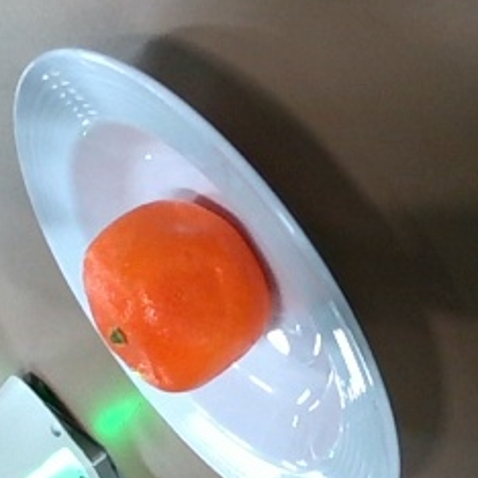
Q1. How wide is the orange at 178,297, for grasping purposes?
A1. Measured across, the orange at 178,297 comes to 68 mm.

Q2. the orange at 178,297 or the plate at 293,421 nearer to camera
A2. From the camera's viewpoint, the closer of the orange at 178,297 and the plate at 293,421 is the orange.

